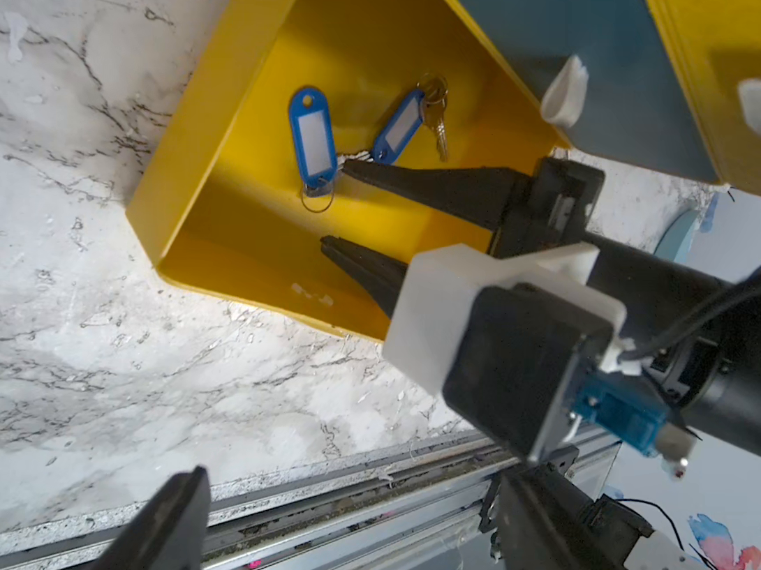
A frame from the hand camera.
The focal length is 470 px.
[INFO] end-effector offset to the blue-tagged key @ (310, 116): left 21 mm, then up 27 mm, then forward 174 mm
